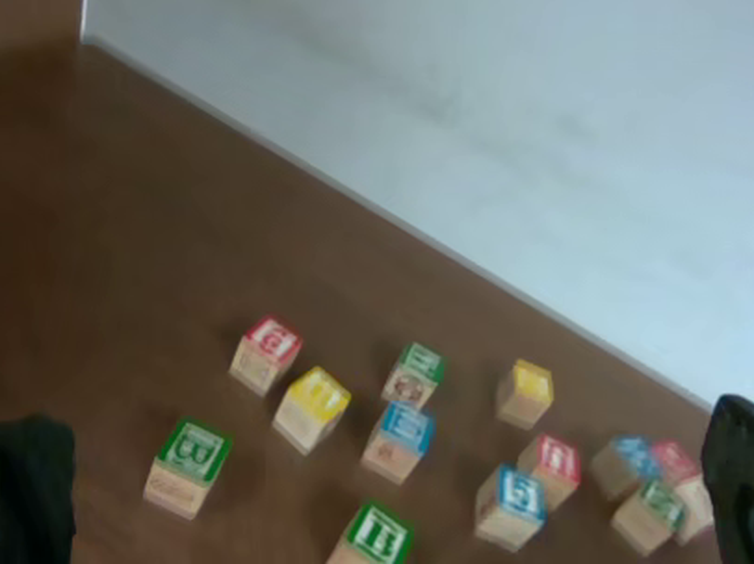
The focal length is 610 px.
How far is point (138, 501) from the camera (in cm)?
30.5
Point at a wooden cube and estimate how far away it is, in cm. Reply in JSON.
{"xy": [314, 405], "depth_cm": 36.1}
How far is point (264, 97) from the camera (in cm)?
63.4
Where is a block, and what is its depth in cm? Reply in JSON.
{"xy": [186, 468], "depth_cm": 29.8}
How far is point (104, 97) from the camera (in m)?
0.604
